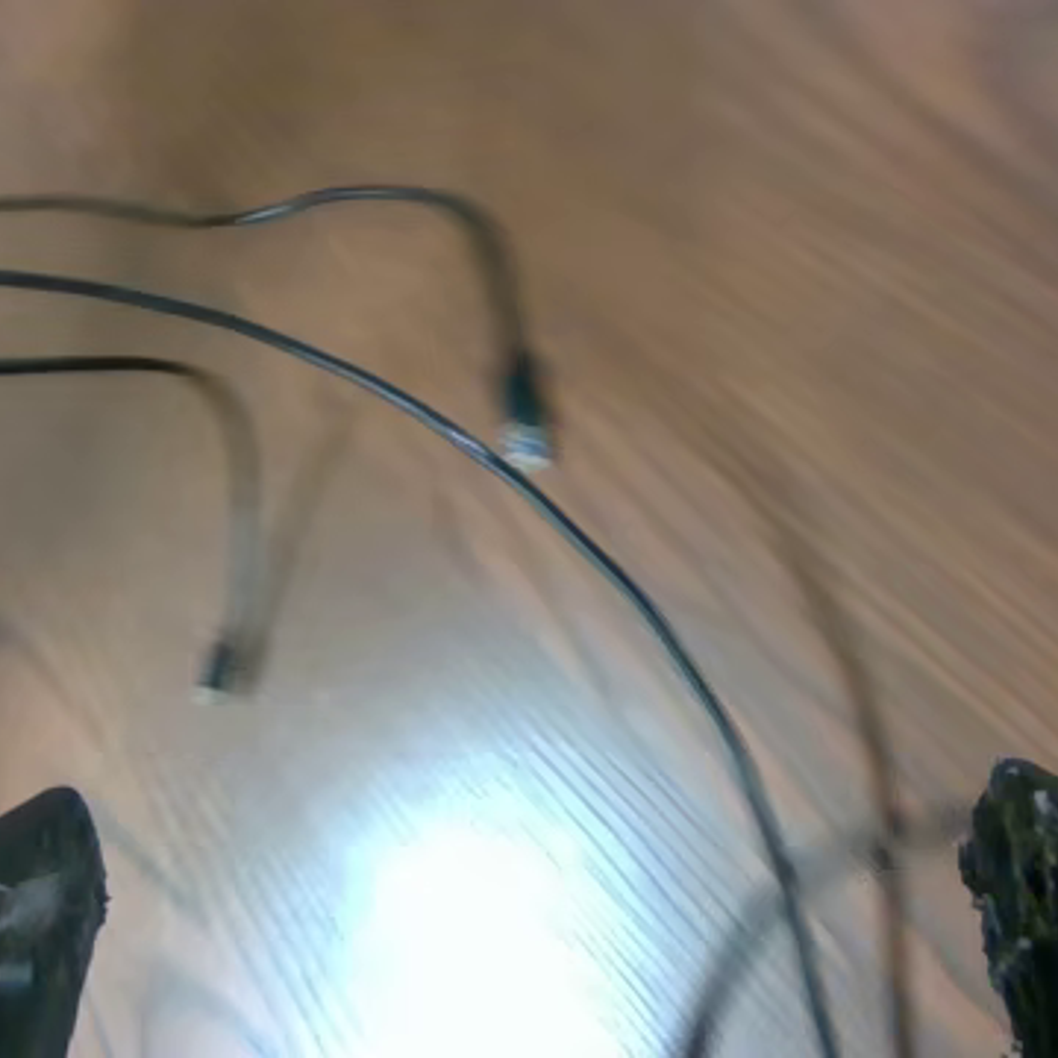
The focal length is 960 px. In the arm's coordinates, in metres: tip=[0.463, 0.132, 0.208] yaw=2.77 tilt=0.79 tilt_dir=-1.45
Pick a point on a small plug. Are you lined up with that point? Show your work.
Small plug: pixel (527, 442)
Going straight down, the gripper lands at: (820, 802)
Gap right in the image ≈ -0.094 m
Gap up in the image ≈ 0.125 m
Image right, in the arm's axes = (cos(yaw), sin(yaw)) = (cos(2.77), sin(2.77)) = (-0.932, 0.363)
Image up, in the arm's axes = (-sin(yaw), cos(yaw)) = (-0.363, -0.932)
Move = gap right × image right + gap up × image up = -0.094 × (-0.932, 0.363) + 0.125 × (-0.363, -0.932) = (0.042, -0.151) m
New position = tip + move = (0.463, 0.132) + (0.042, -0.151) = (0.505, -0.019) m
Distance to move = √(0.042² + (-0.151)²) = 0.157 m
Lined up (within 0.02 m)? 0.157 ≥ 0.02, so no
